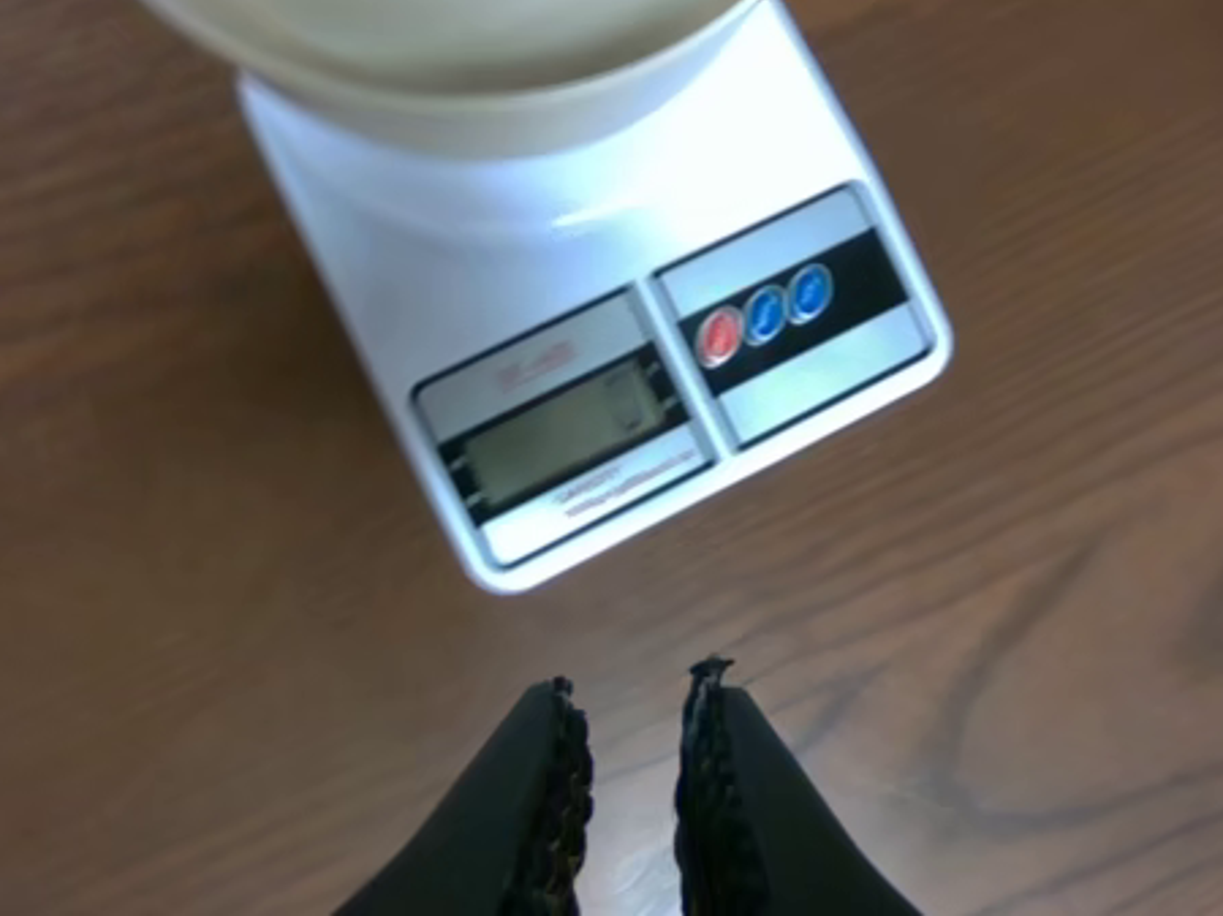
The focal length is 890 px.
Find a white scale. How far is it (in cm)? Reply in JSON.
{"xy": [642, 305], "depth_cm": 24.3}
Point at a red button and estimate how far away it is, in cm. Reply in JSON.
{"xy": [721, 330], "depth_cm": 24.6}
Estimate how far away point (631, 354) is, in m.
0.242
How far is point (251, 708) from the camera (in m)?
0.238
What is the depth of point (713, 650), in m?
0.250
